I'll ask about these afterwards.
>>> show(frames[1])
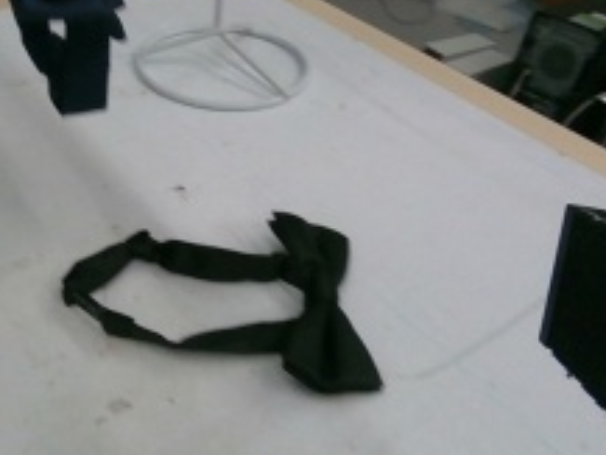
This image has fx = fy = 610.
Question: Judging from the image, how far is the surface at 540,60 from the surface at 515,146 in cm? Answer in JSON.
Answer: {"answer_cm": 124.6}

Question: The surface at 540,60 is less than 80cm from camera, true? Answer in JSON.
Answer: {"answer": false}

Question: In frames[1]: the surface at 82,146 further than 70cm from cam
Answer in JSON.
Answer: {"answer": false}

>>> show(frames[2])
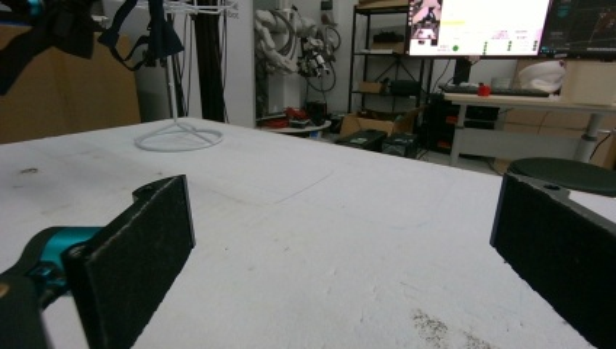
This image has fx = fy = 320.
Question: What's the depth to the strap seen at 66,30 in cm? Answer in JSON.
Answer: {"answer_cm": 25.3}

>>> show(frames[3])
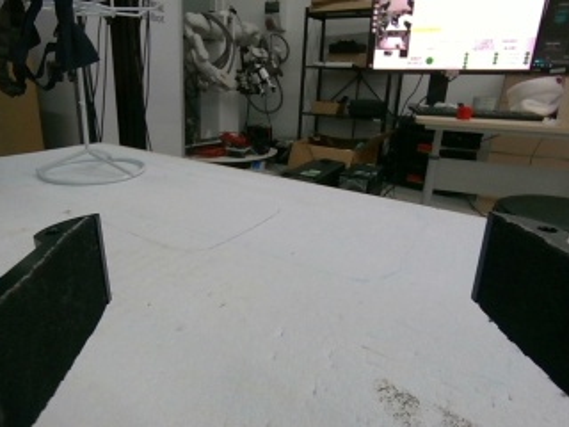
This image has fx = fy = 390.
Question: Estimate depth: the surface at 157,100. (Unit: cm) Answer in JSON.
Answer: {"answer_cm": 236.2}

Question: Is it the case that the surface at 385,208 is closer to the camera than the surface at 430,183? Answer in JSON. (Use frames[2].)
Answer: {"answer": true}

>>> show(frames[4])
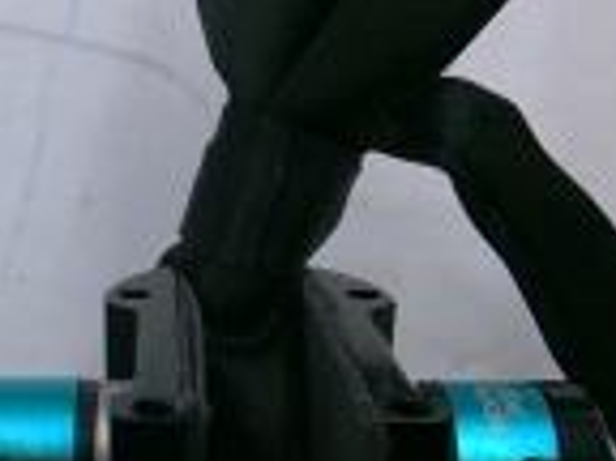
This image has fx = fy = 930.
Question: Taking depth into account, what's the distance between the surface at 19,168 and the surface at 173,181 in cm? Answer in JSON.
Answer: {"answer_cm": 2.9}

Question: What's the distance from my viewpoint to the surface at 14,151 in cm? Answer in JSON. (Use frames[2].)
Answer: {"answer_cm": 44.8}

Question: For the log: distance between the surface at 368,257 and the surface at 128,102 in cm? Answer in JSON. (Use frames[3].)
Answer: {"answer_cm": 124.0}

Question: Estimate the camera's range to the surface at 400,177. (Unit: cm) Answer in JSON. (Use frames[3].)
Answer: {"answer_cm": 284.0}

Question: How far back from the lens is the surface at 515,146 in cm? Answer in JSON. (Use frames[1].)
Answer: {"answer_cm": 44.0}

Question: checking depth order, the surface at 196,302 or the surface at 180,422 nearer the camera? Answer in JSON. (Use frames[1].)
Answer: {"answer": "surface at 180,422"}

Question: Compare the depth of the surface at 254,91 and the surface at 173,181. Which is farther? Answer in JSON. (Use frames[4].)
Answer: {"answer": "surface at 173,181"}

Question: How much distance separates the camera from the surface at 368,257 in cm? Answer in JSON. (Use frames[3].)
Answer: {"answer_cm": 30.7}

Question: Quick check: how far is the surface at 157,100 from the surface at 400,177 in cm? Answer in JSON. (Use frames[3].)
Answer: {"answer_cm": 174.9}

